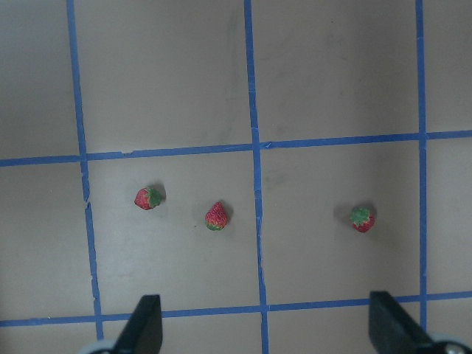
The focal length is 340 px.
How much lateral travel brings the tool tip in line with the strawberry at (215, 217) in centimeters? Reply in plain English. 4.5 centimeters left, approximately.
How much distance separates the camera from the strawberry at (215, 217) in centimeters? Reply in plain English. I'd estimate 46.8 centimeters.
